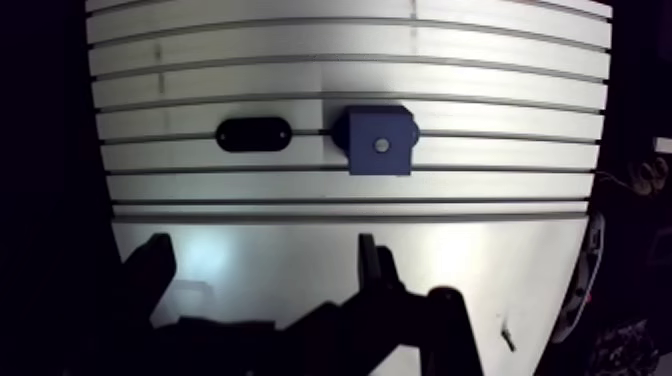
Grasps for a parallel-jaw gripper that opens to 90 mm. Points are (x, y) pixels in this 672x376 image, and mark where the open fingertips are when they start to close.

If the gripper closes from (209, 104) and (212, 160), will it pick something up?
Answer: No

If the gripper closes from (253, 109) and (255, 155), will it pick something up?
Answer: Yes

